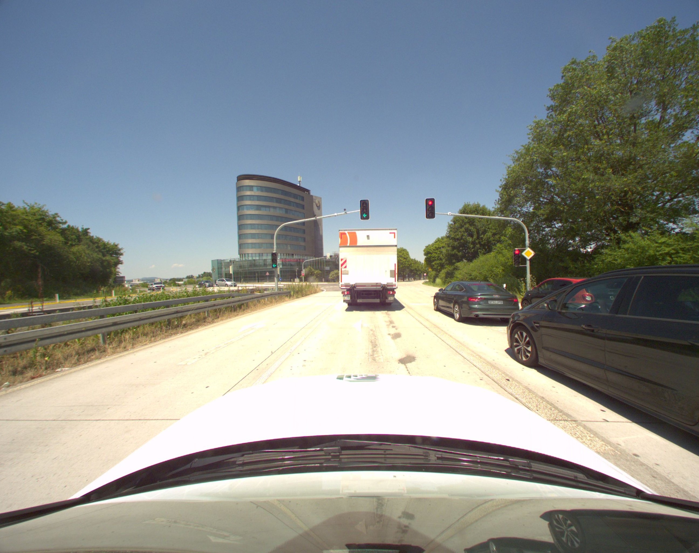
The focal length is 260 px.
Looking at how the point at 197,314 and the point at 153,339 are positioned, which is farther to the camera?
the point at 197,314

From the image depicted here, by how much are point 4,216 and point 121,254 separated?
126 ft

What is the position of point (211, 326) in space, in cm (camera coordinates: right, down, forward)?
(-465, 166, 851)

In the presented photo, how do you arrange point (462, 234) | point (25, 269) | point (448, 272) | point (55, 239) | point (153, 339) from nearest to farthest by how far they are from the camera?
point (153, 339) < point (55, 239) < point (25, 269) < point (462, 234) < point (448, 272)

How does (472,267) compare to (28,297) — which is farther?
(472,267)

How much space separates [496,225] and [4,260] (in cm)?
4157

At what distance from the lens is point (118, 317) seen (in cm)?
609

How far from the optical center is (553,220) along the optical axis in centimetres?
1804

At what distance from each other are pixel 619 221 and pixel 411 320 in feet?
52.2

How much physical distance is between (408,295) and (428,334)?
584 inches

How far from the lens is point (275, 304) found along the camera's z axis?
15.0 meters

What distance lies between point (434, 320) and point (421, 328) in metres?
1.76

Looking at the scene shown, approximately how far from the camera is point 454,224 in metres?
43.0

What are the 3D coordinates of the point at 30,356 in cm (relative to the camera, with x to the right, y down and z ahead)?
(-622, 154, 502)

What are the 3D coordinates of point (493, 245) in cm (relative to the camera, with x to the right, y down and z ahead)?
(2131, -447, 4012)

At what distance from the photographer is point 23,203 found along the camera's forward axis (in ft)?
96.5

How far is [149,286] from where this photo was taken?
202 feet

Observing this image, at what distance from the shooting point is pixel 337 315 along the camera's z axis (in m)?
10.6

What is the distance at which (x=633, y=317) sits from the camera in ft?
9.19

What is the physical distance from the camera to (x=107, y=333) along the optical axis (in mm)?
6081

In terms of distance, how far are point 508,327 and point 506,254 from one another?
93.3ft

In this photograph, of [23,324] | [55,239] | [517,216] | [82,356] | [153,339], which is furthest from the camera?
[55,239]

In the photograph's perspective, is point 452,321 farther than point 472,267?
No
